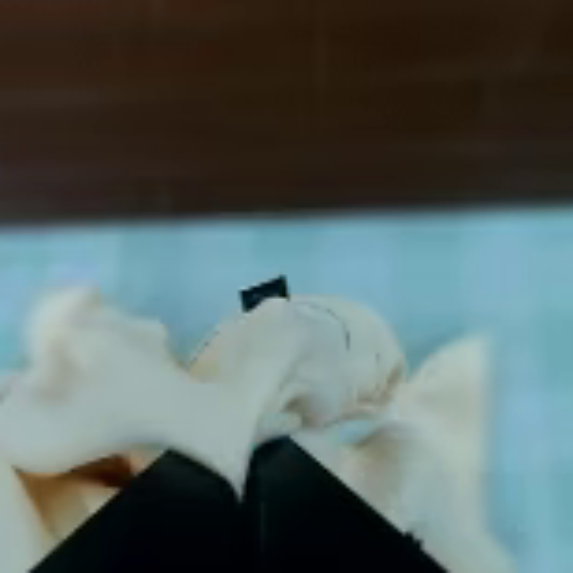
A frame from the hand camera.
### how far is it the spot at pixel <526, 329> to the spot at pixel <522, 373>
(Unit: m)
0.026

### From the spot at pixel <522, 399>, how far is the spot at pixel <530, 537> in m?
0.073

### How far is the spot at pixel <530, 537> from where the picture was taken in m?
0.473

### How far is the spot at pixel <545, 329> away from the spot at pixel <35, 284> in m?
0.293

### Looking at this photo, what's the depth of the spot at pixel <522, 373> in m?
0.499

